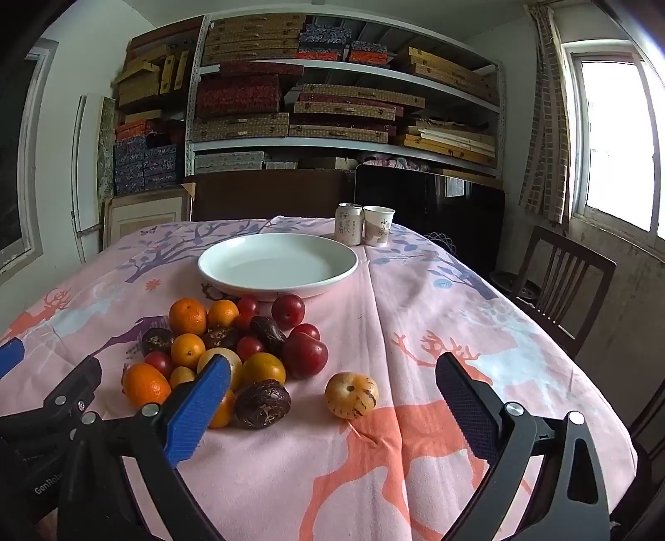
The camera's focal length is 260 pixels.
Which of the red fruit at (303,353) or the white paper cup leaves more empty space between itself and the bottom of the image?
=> the white paper cup
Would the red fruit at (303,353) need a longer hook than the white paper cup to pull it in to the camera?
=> no
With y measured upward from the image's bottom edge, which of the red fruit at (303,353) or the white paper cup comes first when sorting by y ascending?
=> the red fruit
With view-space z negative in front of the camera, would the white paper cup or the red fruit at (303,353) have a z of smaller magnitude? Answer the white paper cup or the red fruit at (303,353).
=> the red fruit
